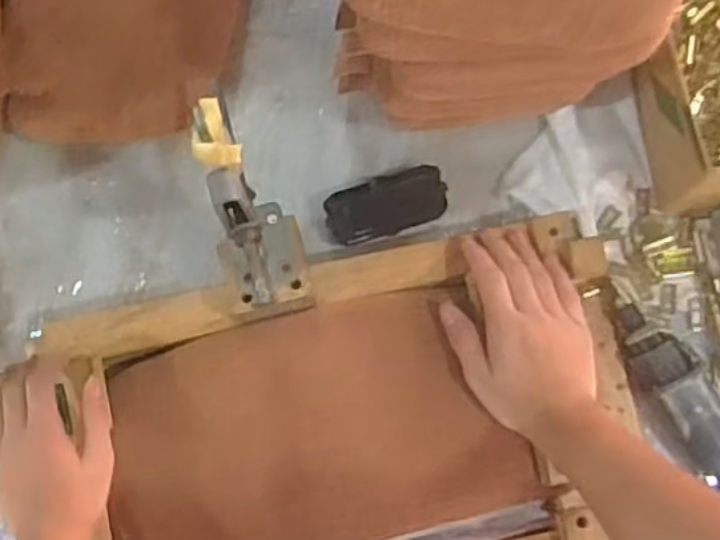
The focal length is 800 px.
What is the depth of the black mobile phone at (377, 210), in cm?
74.8
